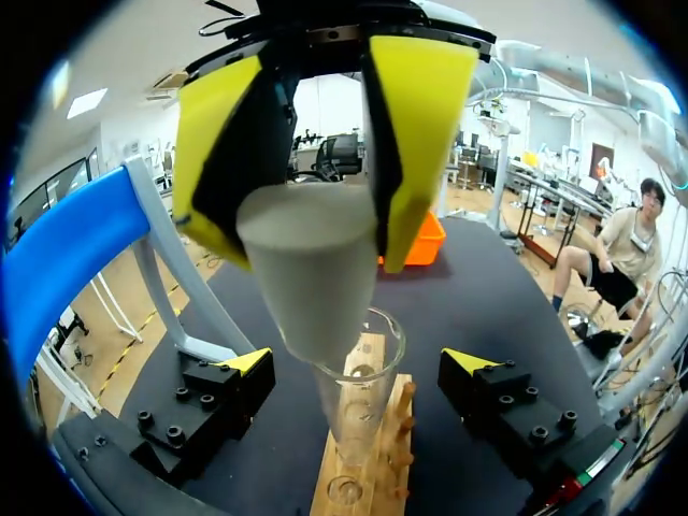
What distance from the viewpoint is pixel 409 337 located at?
0.297 meters

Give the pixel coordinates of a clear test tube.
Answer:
(361, 403)

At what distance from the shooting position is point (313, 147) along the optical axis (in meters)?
3.472

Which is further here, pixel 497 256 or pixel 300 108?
pixel 300 108

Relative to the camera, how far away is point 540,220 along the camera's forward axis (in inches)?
105.21

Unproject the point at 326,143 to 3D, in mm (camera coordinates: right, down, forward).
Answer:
(-308, -1349, 2178)

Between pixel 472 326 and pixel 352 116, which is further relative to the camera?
pixel 352 116

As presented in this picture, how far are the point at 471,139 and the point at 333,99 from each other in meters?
3.150

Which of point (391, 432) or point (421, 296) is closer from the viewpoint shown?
point (391, 432)

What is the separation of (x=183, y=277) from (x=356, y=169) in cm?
294.5

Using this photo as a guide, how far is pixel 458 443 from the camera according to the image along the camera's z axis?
0.547 feet

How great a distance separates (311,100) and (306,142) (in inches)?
50.83

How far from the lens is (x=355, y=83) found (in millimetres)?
3670

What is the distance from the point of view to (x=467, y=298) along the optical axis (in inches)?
13.88

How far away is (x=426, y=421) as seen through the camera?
0.639 ft

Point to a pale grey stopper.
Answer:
(306, 284)

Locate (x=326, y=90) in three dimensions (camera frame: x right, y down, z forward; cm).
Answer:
(-62.6, -389.7, 384.2)

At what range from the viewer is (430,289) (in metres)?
0.376

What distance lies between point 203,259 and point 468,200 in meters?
3.752
